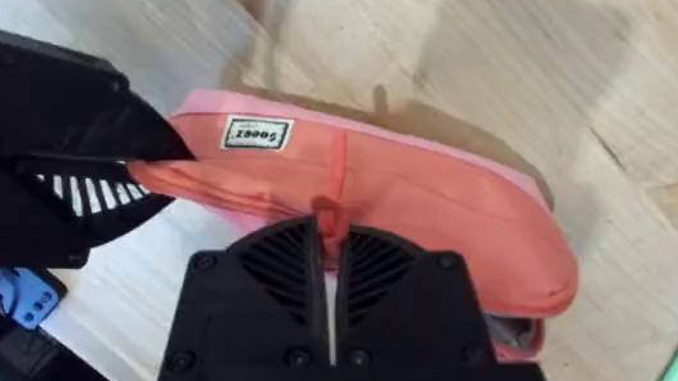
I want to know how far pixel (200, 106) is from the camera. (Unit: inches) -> Looks like 10.2 inches.
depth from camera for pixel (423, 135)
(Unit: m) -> It's 0.268 metres away.
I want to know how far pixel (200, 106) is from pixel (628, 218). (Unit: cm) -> Close to 24.5 centimetres.
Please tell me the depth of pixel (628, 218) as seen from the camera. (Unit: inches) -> Approximately 10.5 inches.
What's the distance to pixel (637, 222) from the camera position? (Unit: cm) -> Roughly 26.6 centimetres from the viewpoint.
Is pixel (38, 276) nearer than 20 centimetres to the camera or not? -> No.
